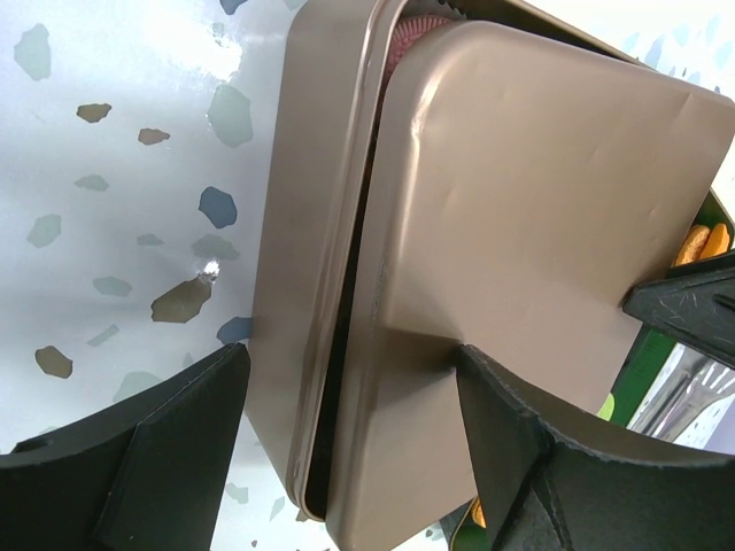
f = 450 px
### Depth order question: does the matte tan metal tin at pixel [311, 230] come after the spot at pixel [617, 349] going away from the camera?
No.

### Is the spot at pixel [327, 506] more in the foreground than the spot at pixel [663, 168]?
Yes.

### Which one is closer up, the spot at pixel [136, 44] or the spot at pixel [649, 164]?
The spot at pixel [136, 44].

### Estimate the distance from the camera to the spot at pixel [60, 92].
Around 12.4 cm.

### What's the distance to the spot at pixel [277, 385] from the camera position?
Around 16.0 cm.

